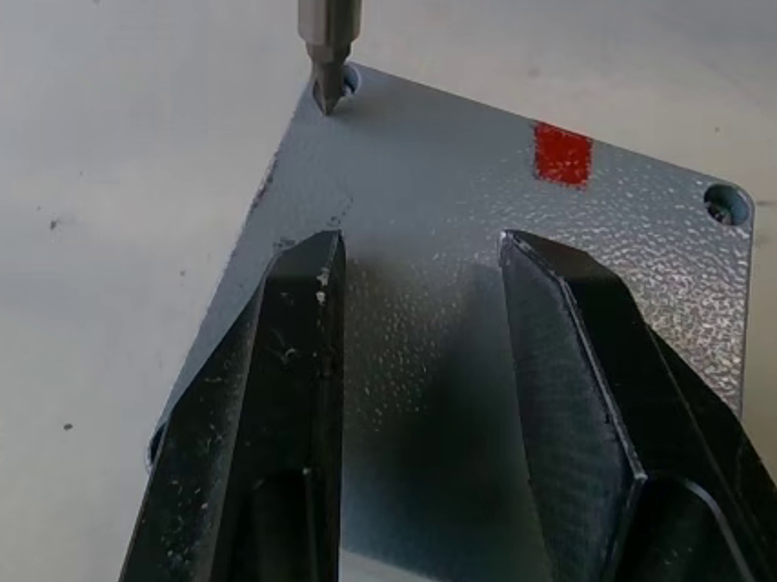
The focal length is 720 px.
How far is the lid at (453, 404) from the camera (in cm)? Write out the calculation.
Actual span ≈ 6.7 cm
Edge pixels: (398, 566), (550, 126)
Span in pixels = √((550 − 398)² + (566 − 126)²) = 466 px
Distance = focal length × actual span ÷ span in pixels = 720 × 6.7 ÷ 466 = 10.4 cm
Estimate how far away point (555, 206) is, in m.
0.108
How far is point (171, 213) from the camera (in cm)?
16.0
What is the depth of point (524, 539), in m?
0.086
